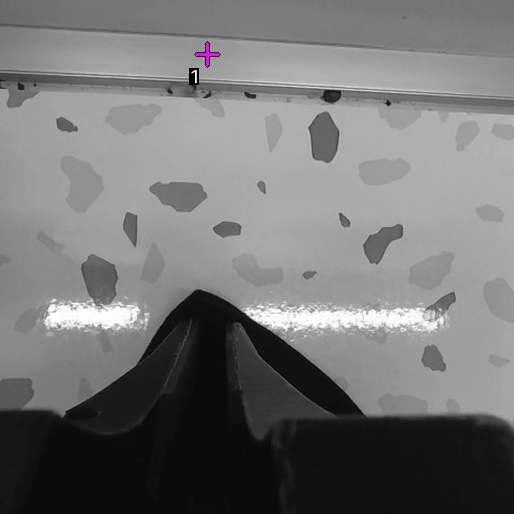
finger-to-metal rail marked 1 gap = 11.9 cm
